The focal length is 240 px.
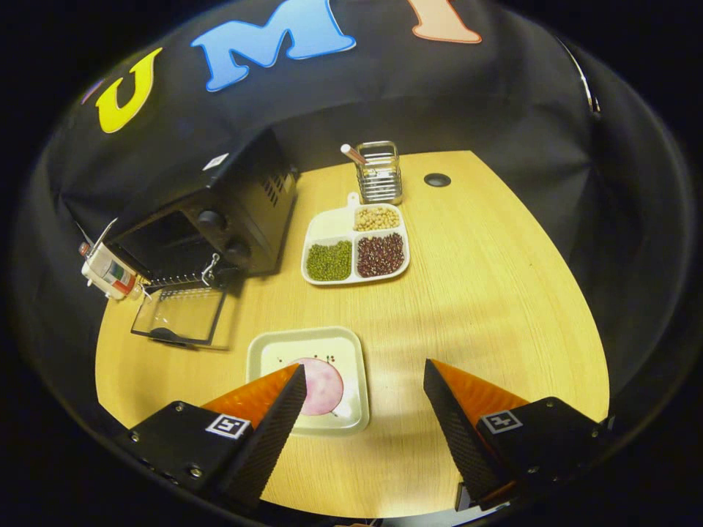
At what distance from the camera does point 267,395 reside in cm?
9.8

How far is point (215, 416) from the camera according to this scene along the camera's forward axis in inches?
2.56

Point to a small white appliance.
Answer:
[108,272]

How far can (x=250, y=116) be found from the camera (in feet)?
1.273

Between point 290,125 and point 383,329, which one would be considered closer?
point 383,329

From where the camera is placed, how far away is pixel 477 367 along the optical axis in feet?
0.687

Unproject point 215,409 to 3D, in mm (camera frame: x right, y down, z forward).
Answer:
(-64, 76, 75)

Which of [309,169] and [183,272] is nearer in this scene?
[183,272]

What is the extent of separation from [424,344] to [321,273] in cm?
17.5

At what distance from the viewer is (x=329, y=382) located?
23.7cm

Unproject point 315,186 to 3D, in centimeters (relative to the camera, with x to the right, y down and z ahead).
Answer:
(-8.2, -20.0, 50.7)

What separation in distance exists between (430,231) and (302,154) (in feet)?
1.200

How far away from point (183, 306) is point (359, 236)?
359 millimetres

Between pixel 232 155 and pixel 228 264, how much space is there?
18.9cm

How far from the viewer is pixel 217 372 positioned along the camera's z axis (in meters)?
0.277

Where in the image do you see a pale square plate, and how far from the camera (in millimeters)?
(343, 344), 266 millimeters

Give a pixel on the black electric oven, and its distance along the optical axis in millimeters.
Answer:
(211, 220), 241 millimeters

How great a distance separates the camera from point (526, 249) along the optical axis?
0.945ft

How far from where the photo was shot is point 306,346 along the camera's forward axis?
0.905 ft

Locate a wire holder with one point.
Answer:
[380, 175]

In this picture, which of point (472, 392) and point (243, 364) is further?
point (243, 364)
